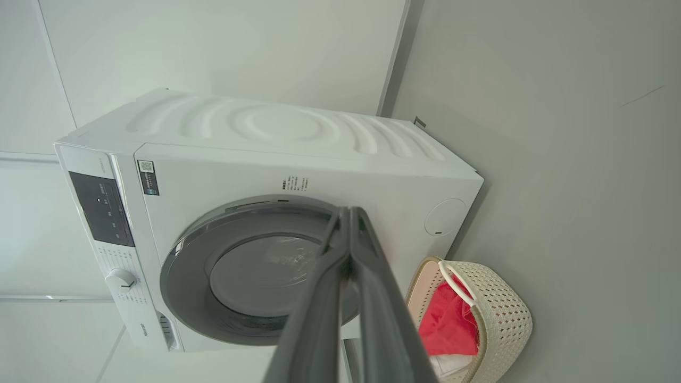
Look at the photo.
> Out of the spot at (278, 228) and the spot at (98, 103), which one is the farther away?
The spot at (98, 103)
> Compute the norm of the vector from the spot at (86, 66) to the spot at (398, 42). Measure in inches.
43.3in
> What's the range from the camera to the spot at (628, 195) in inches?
12.9in
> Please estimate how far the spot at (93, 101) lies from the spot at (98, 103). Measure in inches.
0.6in
